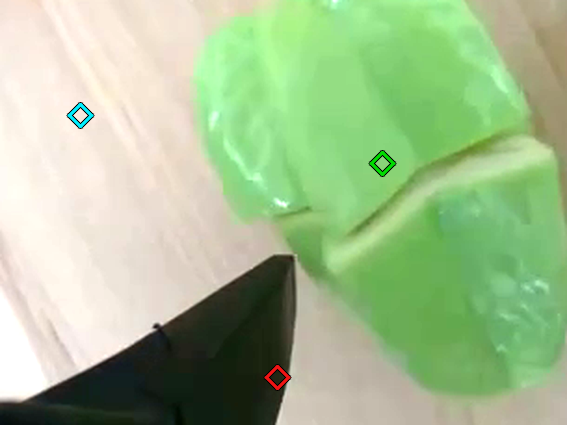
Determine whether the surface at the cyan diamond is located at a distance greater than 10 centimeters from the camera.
yes
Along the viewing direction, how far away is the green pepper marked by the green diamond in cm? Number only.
8.3
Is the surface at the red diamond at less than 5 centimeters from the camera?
no
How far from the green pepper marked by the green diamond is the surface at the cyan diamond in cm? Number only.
9.0
